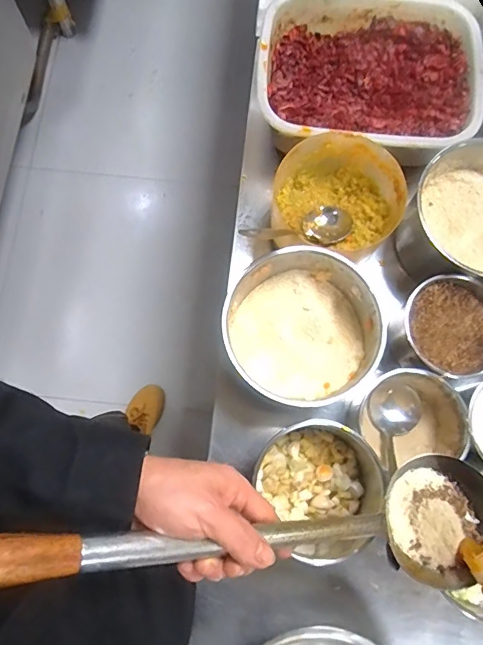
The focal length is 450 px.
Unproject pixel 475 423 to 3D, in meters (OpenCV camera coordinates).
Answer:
(0.320, 0.138, 0.624)

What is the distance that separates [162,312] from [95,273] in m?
0.281

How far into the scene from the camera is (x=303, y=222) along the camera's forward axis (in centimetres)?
66.6

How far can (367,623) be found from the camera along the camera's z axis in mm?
589

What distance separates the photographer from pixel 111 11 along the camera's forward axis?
5.487 feet

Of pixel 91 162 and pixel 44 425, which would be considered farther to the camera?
pixel 91 162

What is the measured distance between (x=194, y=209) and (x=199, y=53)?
55.7 cm

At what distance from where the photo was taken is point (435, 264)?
65.9cm

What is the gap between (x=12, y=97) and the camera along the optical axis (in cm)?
124.0

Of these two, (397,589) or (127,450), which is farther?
(397,589)

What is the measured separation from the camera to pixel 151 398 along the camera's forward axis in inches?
51.38

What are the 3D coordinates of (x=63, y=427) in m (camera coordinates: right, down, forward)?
(-0.123, 0.073, 0.308)

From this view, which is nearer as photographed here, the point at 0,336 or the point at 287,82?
the point at 287,82

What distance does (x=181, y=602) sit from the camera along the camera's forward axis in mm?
488

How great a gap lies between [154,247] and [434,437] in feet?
4.130

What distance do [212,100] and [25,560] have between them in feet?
5.234

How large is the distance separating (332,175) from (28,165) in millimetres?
1250

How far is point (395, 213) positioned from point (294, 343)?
0.745 ft

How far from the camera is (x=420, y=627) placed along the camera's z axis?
584 mm

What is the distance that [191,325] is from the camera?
1648mm

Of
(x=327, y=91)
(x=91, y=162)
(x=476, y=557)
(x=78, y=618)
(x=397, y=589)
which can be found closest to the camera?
(x=78, y=618)

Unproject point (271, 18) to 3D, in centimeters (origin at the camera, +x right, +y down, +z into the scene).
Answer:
(4.6, -46.4, 68.8)

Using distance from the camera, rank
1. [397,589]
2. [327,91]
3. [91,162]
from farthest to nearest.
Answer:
[91,162], [327,91], [397,589]
